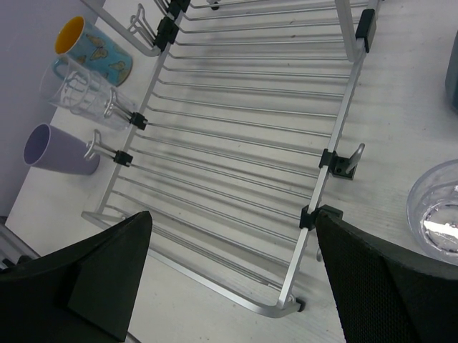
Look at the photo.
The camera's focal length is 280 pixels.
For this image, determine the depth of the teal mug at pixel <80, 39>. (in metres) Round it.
0.48 metres
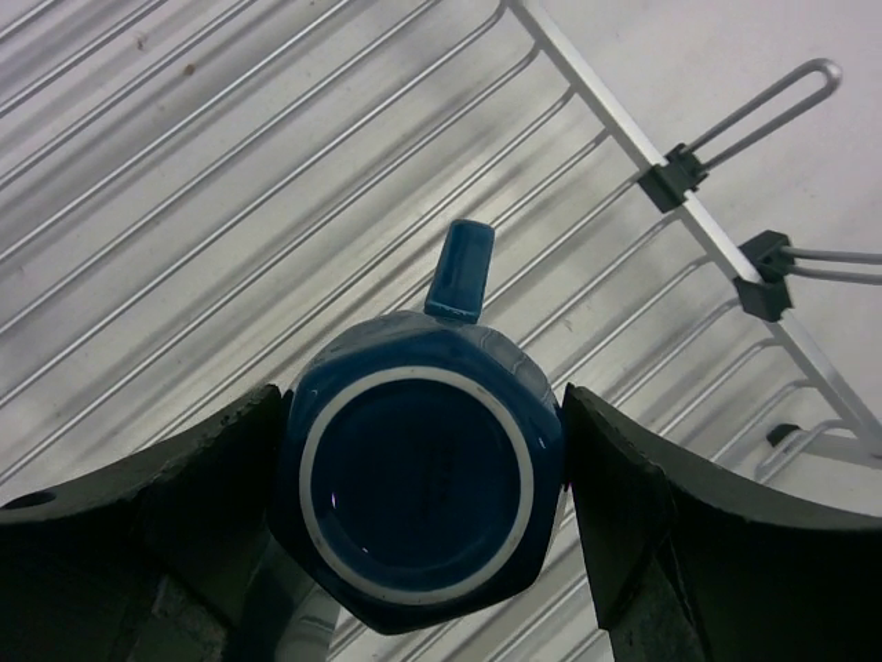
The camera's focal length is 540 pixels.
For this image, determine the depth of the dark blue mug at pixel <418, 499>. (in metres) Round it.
0.11 metres
